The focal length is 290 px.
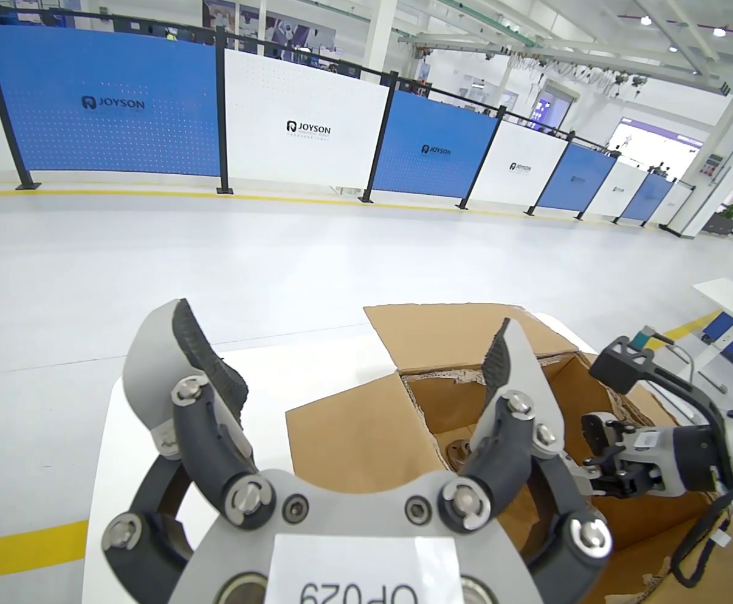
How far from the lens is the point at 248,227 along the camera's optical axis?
2.106 m

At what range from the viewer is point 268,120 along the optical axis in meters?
2.337

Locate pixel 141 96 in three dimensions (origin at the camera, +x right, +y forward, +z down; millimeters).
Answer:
(-1578, 1895, -1451)

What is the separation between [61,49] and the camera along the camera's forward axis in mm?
1542

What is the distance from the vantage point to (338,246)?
2241 mm

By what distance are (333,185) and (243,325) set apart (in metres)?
2.041

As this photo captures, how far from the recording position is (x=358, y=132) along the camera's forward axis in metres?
2.709

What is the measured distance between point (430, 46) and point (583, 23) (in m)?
2.770

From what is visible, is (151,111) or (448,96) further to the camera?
(448,96)

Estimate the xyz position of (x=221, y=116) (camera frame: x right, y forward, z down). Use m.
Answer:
(-1.124, 2.180, -1.442)

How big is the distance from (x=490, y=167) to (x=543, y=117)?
435.8cm

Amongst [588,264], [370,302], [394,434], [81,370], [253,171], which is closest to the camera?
[394,434]

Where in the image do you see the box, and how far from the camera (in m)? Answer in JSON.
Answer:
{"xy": [354, 430], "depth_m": 0.221}

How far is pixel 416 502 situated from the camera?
0.068m

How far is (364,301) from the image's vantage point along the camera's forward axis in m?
1.751

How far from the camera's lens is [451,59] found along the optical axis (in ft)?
18.973

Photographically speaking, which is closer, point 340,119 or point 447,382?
point 447,382

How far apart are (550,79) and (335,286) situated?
727.5 cm
